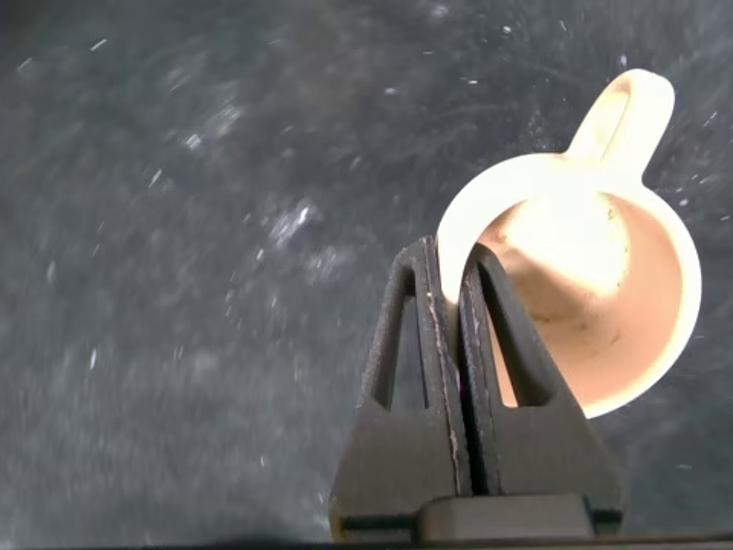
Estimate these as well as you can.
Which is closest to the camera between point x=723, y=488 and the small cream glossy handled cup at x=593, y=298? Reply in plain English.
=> The small cream glossy handled cup at x=593, y=298, I think.
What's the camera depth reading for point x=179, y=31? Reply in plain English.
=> Roughly 5 inches.
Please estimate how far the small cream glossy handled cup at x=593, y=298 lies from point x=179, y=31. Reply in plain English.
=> The distance is about 5 inches.
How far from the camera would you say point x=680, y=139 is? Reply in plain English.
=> Roughly 6 inches from the viewpoint.
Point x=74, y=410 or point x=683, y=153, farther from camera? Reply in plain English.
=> The more distant is point x=74, y=410.
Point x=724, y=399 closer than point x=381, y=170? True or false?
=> false
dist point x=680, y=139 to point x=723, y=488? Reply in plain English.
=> roughly 5 inches
